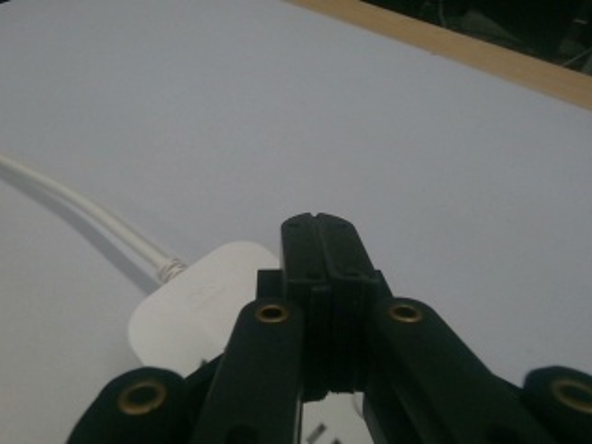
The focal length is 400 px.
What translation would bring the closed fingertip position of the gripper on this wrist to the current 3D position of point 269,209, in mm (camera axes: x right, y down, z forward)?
(-18, -13, 120)

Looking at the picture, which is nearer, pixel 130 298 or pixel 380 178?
pixel 130 298

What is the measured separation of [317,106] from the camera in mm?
301

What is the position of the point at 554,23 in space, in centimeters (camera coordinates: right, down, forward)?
(103.1, -79.7, 166.6)

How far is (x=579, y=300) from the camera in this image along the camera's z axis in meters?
0.203

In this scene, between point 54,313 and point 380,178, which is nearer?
point 54,313

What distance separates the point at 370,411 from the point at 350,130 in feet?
0.763

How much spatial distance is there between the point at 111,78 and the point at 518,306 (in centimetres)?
32.5

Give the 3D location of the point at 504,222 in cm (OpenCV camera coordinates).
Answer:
(11.7, 0.1, 23.4)

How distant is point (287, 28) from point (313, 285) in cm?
36.4

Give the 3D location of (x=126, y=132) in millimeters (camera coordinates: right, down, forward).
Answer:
(-118, -63, 274)

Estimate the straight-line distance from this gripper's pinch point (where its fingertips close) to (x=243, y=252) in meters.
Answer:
0.066

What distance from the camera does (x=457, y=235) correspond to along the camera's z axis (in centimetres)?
22.6

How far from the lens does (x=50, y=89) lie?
0.305 metres

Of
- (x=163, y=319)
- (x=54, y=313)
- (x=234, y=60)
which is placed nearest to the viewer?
(x=163, y=319)

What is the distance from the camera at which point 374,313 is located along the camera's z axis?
71mm

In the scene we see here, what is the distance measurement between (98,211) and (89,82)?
16.9 centimetres

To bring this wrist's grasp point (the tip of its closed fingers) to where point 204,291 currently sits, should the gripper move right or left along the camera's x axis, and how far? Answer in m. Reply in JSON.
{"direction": "left", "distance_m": 0.039}

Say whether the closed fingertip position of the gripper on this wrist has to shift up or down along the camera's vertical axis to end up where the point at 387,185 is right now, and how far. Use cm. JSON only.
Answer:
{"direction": "up", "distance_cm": 2.8}

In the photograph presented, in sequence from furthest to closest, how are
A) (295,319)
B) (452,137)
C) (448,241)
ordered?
(452,137), (448,241), (295,319)

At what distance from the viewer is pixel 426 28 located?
388 mm

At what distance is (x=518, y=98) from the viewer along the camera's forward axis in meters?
0.316

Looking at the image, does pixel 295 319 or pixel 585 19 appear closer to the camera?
pixel 295 319

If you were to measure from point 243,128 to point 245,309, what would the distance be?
0.741 feet

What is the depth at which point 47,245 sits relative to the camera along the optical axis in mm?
208

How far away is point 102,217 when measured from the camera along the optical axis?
19.9cm

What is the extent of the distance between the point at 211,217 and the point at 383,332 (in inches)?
6.84
